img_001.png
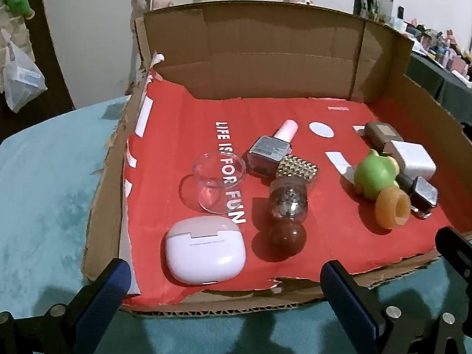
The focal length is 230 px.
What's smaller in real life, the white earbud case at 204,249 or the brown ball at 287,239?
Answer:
The brown ball
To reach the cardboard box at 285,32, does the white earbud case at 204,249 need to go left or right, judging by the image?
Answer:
Right
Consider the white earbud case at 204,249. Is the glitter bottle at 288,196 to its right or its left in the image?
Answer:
Right
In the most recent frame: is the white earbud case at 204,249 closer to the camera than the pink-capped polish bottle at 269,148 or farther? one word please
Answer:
Closer
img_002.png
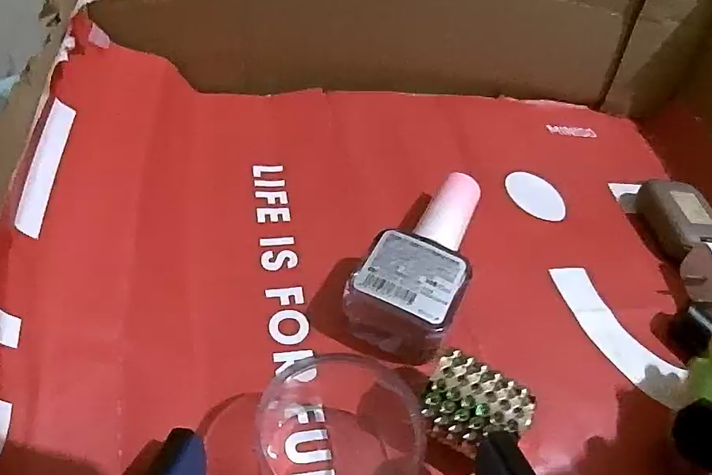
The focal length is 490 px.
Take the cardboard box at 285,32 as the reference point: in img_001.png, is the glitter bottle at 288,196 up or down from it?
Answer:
Down
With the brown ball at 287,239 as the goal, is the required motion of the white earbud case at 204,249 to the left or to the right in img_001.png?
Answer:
Right
